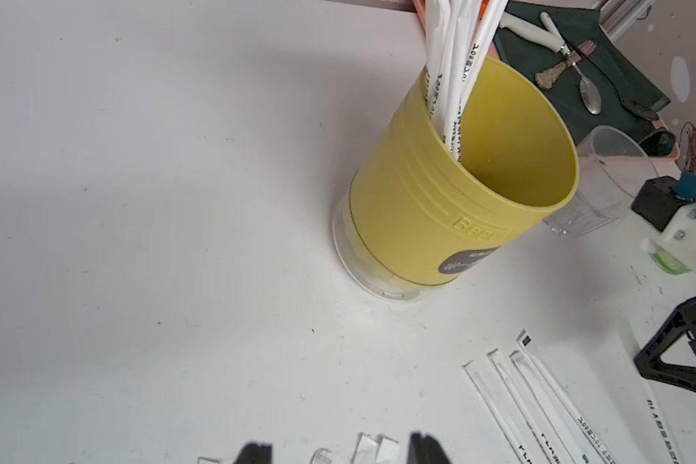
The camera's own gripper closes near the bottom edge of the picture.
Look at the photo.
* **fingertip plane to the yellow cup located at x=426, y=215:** 0.185 m
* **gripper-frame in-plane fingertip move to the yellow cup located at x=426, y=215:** 0.051 m to the right / 0.051 m down
